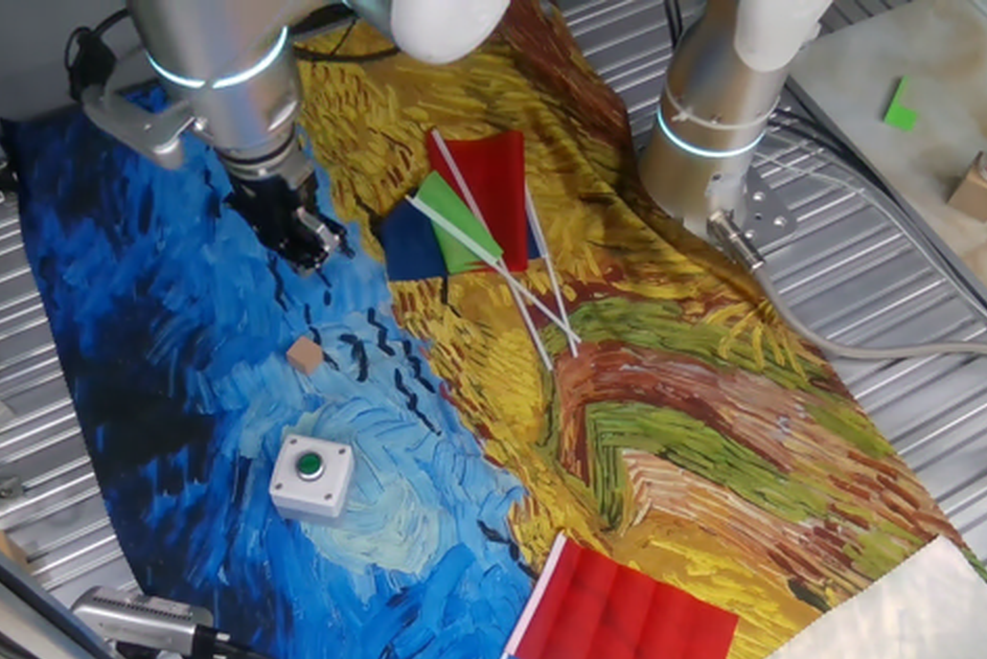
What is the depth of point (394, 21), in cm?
60.2
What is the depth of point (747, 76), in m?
0.980
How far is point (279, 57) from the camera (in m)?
0.685
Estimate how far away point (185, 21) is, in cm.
61.0
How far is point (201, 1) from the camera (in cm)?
59.8
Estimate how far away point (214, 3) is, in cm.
60.3
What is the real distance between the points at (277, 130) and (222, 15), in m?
0.123
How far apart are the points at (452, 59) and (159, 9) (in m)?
0.187
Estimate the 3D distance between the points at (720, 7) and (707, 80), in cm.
8.7
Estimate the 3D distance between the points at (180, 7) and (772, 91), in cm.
65.6
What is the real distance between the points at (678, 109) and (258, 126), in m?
0.534
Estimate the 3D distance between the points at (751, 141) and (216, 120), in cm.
63.6
